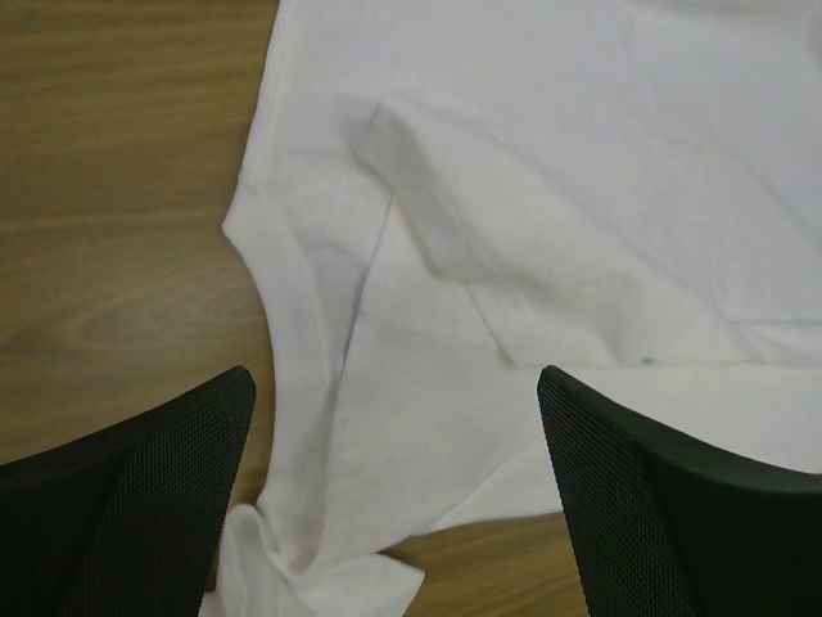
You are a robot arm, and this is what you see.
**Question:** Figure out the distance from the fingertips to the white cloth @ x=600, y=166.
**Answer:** 22.1 cm

